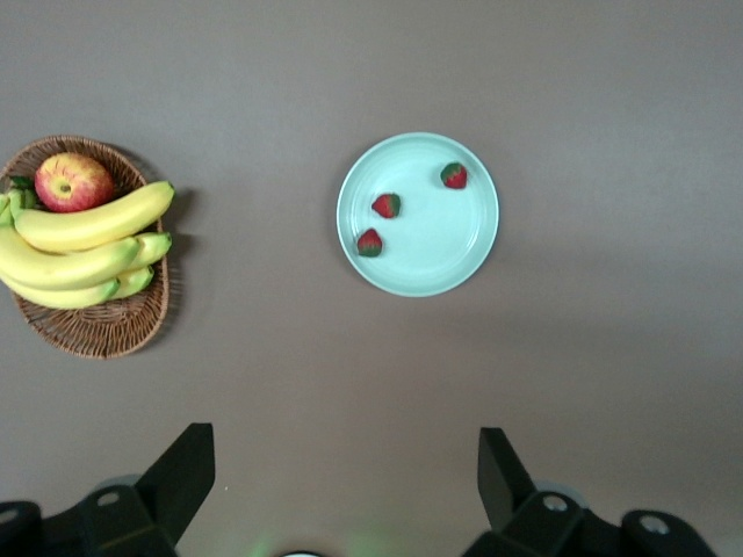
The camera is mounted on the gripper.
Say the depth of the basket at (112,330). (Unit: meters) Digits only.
0.600
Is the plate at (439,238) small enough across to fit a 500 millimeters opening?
Yes
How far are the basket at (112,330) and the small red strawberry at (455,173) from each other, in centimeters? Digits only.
49.4
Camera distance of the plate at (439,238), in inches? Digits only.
22.8
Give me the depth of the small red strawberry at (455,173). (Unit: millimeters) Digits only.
538
